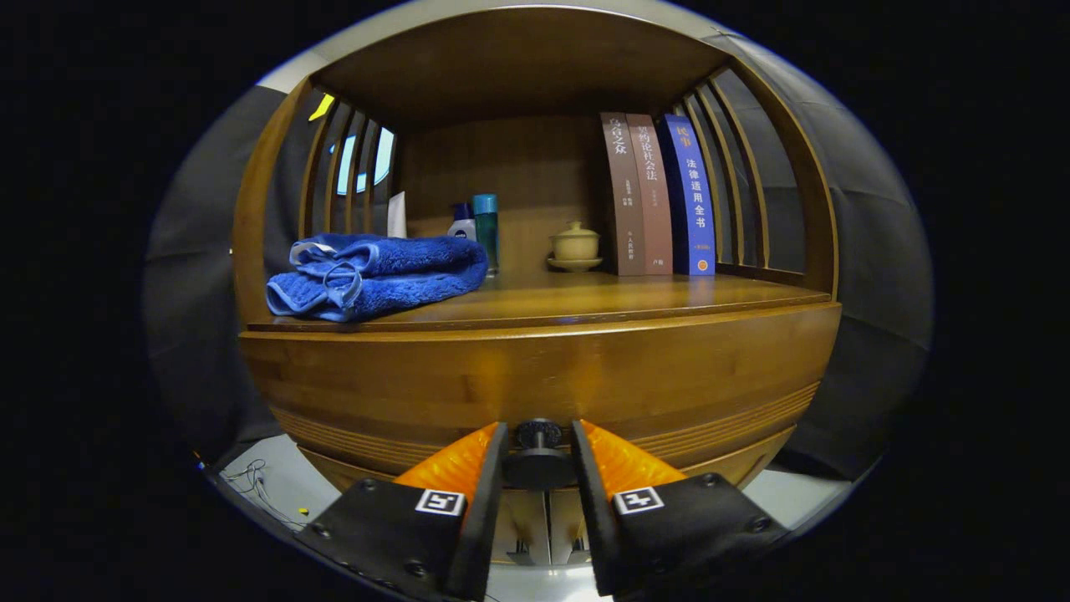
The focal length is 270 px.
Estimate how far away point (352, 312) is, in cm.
13.2
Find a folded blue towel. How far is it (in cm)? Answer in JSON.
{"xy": [375, 274], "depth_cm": 16.0}
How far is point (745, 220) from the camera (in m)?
0.255
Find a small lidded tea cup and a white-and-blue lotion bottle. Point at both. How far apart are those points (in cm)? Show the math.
Small lidded tea cup: at (574, 243), depth: about 36.8 cm
White-and-blue lotion bottle: at (462, 224), depth: about 40.0 cm
Difference across the image: about 17.7 cm
Depth difference = 40.0 - 36.8 = 3.2 cm
Total distance = sqrt(difference across the image^2 + depth difference^2) = sqrt(17.7^2 + 3.2^2) = 18.0 cm
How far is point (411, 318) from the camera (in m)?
0.148
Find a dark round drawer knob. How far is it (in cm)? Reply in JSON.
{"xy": [537, 436], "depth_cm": 12.0}
